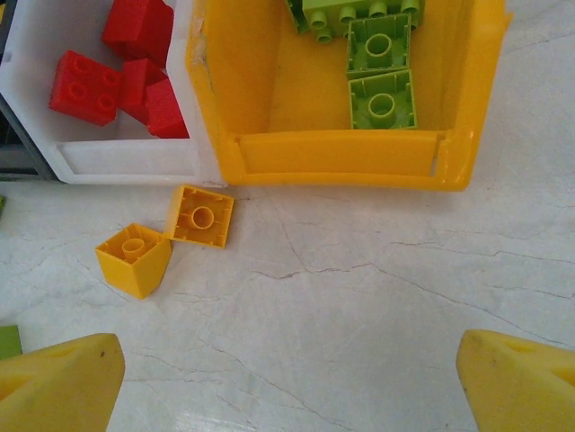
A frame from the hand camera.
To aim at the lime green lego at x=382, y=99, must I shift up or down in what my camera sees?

Up

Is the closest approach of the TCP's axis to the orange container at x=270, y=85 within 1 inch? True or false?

False

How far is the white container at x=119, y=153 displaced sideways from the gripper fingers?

Left by 3.8 inches

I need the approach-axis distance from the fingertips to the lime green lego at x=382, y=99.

Approximately 4.7 inches

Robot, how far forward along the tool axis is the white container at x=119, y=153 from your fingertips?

Approximately 5.1 inches

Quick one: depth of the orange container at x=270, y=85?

Approximately 8.5 inches

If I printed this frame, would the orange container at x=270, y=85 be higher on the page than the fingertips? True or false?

True

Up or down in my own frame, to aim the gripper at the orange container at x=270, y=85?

Up

